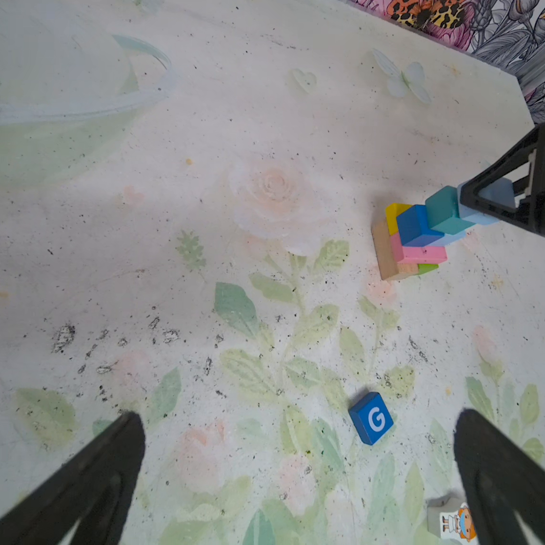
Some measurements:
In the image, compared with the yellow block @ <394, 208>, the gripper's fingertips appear lower.
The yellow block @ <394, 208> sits 340 mm from the camera.
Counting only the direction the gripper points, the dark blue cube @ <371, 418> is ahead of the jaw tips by 129 mm.
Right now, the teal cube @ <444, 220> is 244 mm from the gripper tips.
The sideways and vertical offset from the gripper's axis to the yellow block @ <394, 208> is 102 mm right and 29 mm down.
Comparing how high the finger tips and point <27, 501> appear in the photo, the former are higher.
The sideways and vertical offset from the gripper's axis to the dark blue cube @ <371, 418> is 64 mm right and 166 mm down.
